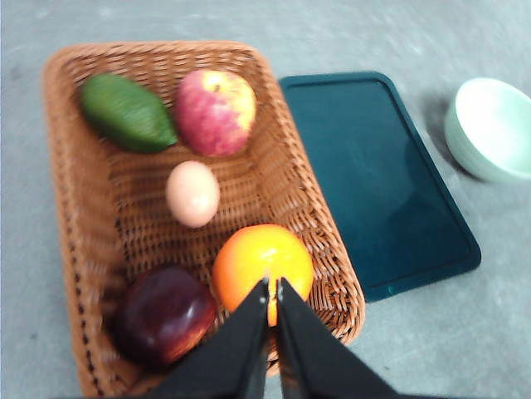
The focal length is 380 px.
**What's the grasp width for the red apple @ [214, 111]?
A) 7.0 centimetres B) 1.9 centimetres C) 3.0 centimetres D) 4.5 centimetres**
A

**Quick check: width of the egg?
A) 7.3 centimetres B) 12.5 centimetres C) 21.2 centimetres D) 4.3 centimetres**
D

